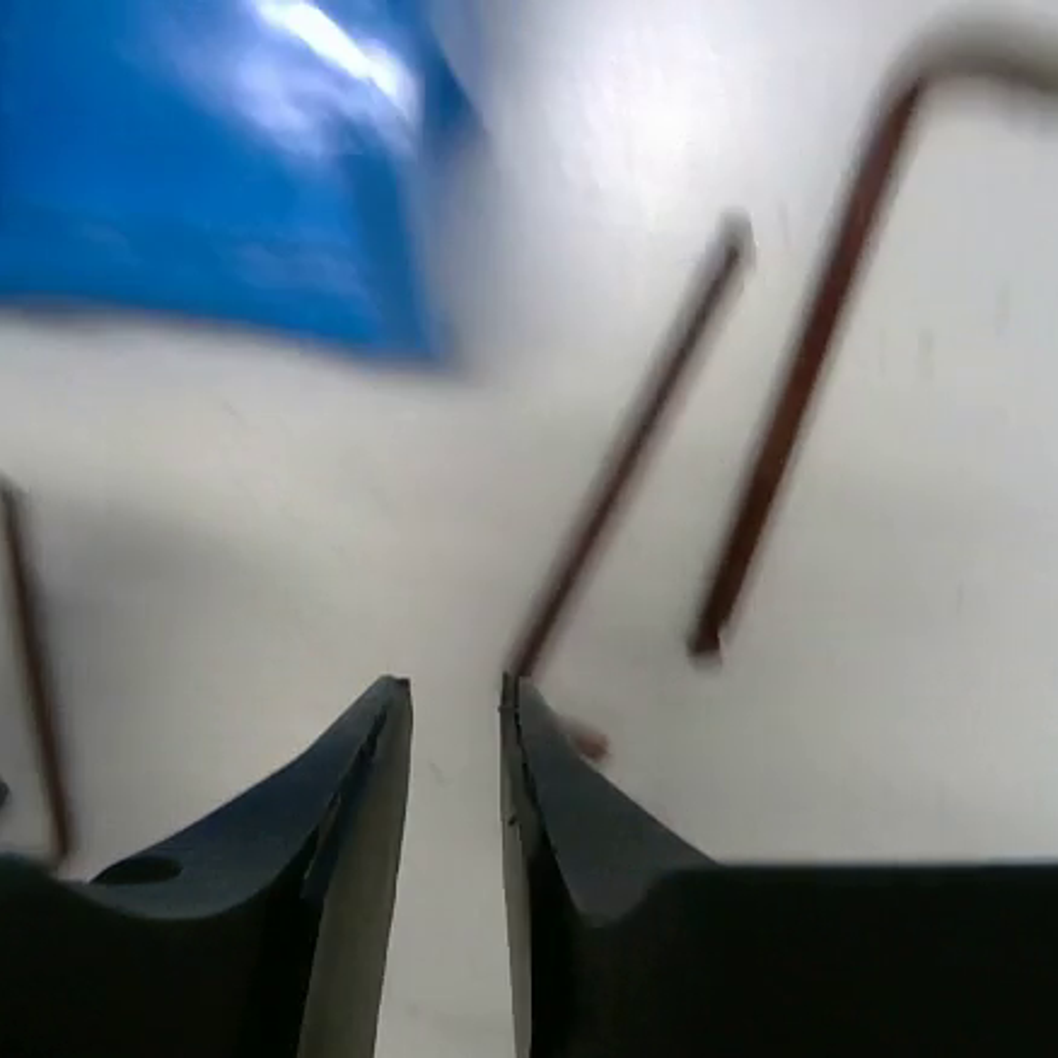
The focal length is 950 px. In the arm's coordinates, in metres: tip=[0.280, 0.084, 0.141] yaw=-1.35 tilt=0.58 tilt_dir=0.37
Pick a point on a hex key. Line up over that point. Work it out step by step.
Hex key: at (1032, 61)
Where the gripper would land: (519, 509)
Offset right in the picture ≈ 0.124 m
Offset up in the picture ≈ 0.115 m
Picture right, in the arm's axes = (cos(yaw), sin(yaw)) = (cos(-1.35), sin(-1.35)) = (0.219, -0.976)
Picture up, in the arm's axes = (-sin(yaw), cos(yaw)) = (0.976, 0.219)
Move = offset right × picture right + offset up × picture up = 0.124 × (0.219, -0.976) + 0.115 × (0.976, 0.219) = (0.139, -0.096) m
Goal = tip + move = (0.280, 0.084) + (0.139, -0.096) = (0.419, -0.012) m
Length of the move = √(0.139² + (-0.096)²) = 0.169 m
Lined up to begin with (within 0.02 m)? 0.169 ≥ 0.02, so no
